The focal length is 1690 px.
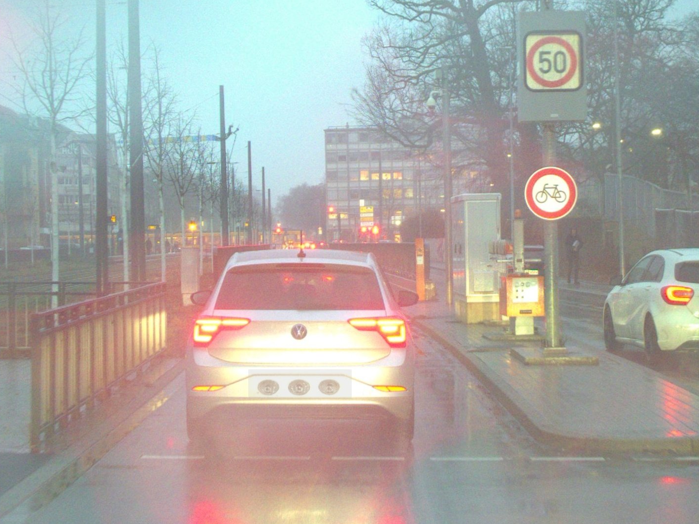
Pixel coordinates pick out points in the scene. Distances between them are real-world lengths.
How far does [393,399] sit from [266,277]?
4.03 ft

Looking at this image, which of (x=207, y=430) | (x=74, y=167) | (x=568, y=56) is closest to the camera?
(x=207, y=430)

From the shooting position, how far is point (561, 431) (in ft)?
41.1

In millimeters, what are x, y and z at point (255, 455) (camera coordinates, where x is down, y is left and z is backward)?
(1328, 645, -11628)

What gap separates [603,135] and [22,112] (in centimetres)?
936

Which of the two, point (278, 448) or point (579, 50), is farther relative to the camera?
point (579, 50)

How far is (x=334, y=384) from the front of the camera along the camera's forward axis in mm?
11632

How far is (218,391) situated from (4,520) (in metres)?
2.75

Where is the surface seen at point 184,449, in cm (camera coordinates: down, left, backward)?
(128, 113, -1157)

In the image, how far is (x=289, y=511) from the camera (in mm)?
11524

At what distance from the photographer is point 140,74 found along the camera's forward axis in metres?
34.2

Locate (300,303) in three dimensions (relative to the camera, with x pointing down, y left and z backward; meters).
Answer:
(0.29, 0.34, -11.70)

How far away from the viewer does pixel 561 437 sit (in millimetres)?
12312

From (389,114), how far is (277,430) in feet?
26.4

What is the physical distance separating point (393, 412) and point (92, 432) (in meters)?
2.88

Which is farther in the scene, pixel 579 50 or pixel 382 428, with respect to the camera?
pixel 579 50

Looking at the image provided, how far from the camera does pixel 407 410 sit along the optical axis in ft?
38.1

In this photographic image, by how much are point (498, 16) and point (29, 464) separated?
9.38 meters

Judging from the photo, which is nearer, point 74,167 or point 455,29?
point 455,29

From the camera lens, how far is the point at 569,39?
18860 millimetres

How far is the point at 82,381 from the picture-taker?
13.5 m

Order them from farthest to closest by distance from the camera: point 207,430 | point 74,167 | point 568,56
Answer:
point 74,167 > point 568,56 > point 207,430

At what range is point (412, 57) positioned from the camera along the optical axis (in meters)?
19.0
